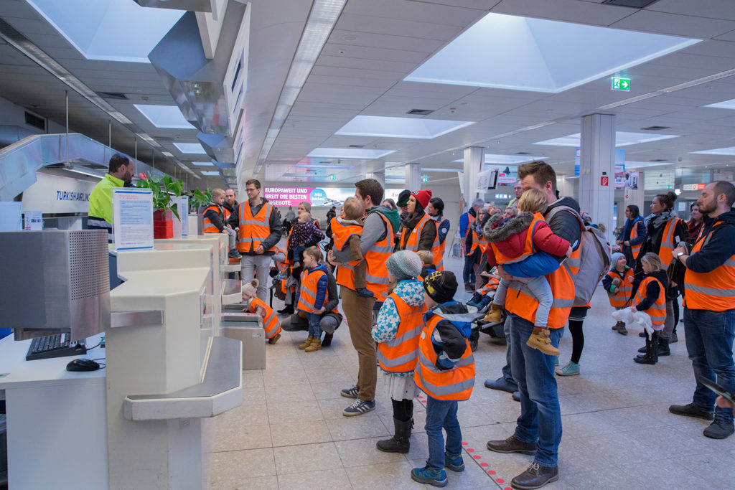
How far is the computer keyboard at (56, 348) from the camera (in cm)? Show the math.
Edges: (26, 355), (87, 349)
Actual size: about 25.4 cm
Size in the image = sqrt((87 - 26)^2 + (355 - 349)^2) = 61 px
Focal length: about 470 px
Distance from the camera = focal length * actual size / size in the image = 470 * 25.4 / 61 = 195.7 cm
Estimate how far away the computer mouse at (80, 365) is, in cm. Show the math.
Edges: (66, 365), (100, 365)
Actual size: about 12.0 cm
Size in the image = 100 - 66 = 34 px
Distance from the camera = focal length * actual size / size in the image = 470 * 12.0 / 34 = 165.9 cm
